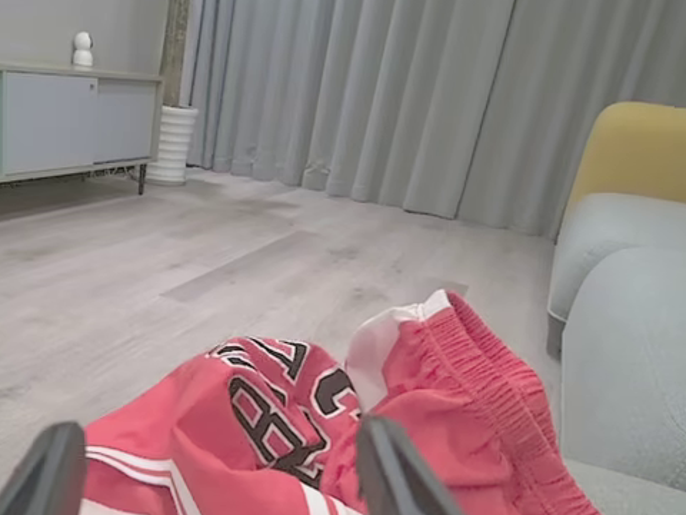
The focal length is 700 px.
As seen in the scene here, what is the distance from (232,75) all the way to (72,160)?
173.6 centimetres

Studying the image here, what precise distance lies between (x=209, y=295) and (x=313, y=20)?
2.461 metres

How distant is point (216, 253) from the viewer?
2.347 meters

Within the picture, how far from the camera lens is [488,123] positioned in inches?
151.52

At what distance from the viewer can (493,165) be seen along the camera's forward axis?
12.709 feet

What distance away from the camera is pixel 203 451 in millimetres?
271

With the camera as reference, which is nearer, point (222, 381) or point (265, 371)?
point (222, 381)

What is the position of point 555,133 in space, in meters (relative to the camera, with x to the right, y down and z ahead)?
(1.009, -0.580, 3.781)

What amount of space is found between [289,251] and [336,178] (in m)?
1.544

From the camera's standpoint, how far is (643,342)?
3.321ft

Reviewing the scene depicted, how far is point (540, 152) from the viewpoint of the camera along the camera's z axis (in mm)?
3810

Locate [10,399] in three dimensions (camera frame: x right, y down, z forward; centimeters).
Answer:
(-57.9, 24.2, 113.1)

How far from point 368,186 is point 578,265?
7.137 feet

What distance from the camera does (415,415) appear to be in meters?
0.307

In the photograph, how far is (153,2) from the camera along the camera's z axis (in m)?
3.595

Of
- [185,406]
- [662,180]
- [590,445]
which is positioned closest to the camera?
[185,406]

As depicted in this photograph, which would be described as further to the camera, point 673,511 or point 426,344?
point 673,511

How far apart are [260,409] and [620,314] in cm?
100.3

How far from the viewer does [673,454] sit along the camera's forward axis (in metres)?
0.714

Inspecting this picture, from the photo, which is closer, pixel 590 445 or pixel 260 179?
pixel 590 445

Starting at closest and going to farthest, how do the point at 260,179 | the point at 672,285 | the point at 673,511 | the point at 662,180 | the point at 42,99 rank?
the point at 673,511, the point at 672,285, the point at 42,99, the point at 662,180, the point at 260,179

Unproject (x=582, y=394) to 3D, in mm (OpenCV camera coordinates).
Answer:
(347, 204, 1079)

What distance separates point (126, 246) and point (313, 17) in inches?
84.88
